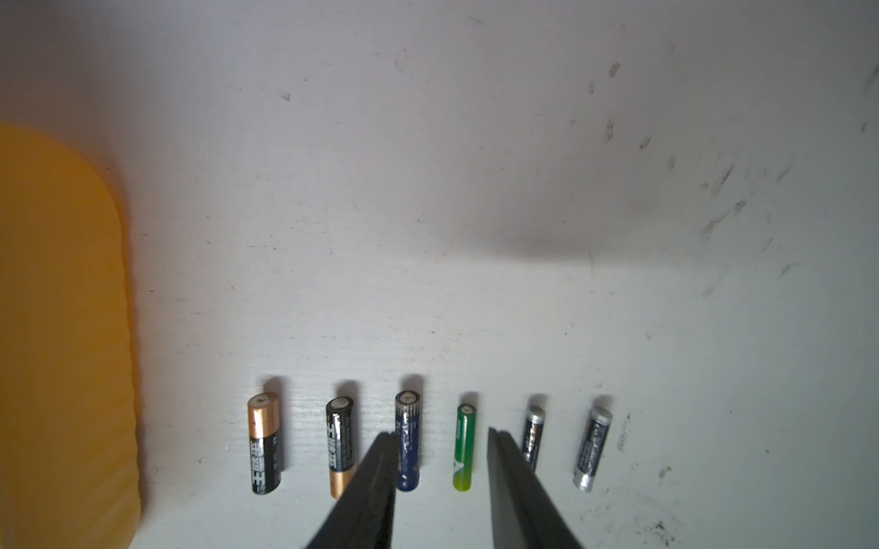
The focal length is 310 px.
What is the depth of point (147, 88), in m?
0.14
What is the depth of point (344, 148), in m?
0.15
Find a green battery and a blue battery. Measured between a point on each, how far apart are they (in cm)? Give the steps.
Green battery: pixel (463, 447), depth ≈ 16.1 cm
Blue battery: pixel (408, 447), depth ≈ 15.8 cm
Difference across the image ≈ 2.8 cm
Depth difference = 16.1 - 15.8 = 0.3 cm
Total distance = √(difference across the image² + depth difference²) = √(2.8² + 0.3²) = 2.8 cm
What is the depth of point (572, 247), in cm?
15.3
